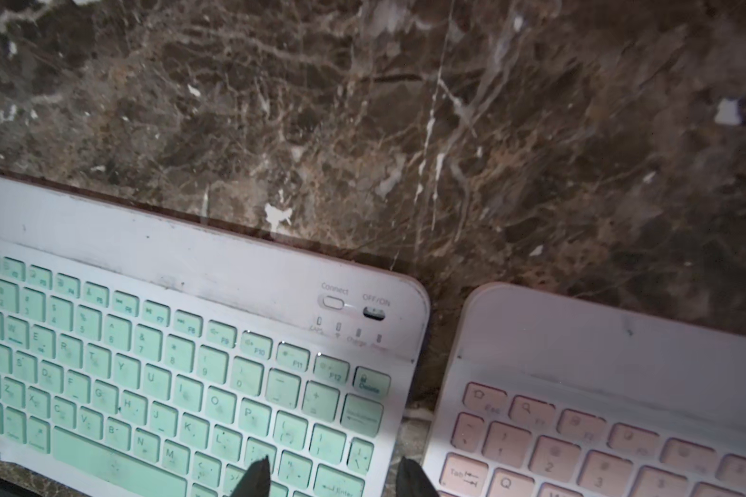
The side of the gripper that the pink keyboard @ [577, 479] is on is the right.
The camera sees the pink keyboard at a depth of 11.7 centimetres.
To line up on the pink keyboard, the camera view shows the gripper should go down.
